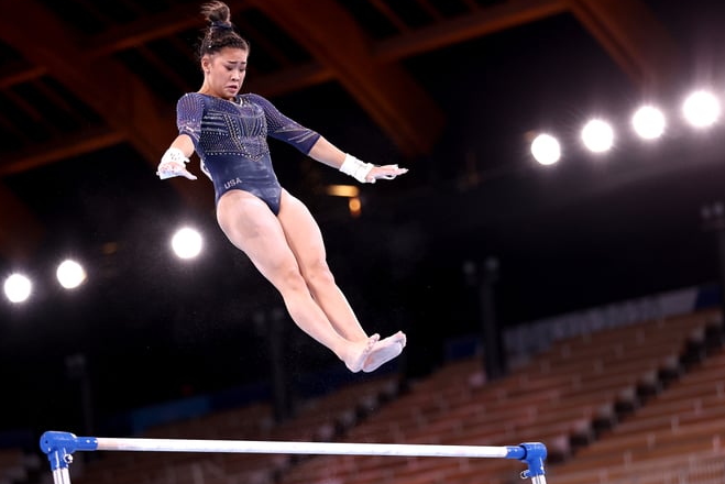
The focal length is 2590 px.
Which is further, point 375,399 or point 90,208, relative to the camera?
point 375,399

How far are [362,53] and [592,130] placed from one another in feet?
19.7

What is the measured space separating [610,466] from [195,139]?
17732 millimetres

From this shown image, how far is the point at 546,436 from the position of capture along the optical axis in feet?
102

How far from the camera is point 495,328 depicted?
39.2 meters

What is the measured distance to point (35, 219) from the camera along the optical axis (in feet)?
136

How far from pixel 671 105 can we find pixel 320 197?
5425mm

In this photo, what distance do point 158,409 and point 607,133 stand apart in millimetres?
16283

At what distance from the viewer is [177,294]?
15.9m

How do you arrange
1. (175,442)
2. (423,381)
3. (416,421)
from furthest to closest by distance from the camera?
(423,381) → (416,421) → (175,442)

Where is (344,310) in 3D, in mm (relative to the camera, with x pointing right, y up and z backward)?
(-77, -303, -11408)

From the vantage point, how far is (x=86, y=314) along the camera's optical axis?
26780mm

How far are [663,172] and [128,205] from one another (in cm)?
846

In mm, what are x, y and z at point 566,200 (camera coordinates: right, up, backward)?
(2734, 554, -34833)

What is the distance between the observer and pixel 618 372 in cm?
3445

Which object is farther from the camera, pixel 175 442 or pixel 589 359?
pixel 589 359

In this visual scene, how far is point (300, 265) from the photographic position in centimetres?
1148

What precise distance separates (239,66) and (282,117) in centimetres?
69

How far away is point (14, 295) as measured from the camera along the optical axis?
18.1m

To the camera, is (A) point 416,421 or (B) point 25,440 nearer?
(A) point 416,421

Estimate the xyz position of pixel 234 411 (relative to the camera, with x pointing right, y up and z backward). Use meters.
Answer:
(-2.01, -2.68, -40.85)

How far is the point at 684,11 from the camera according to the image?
114ft

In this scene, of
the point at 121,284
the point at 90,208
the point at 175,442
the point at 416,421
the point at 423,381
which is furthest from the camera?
the point at 423,381
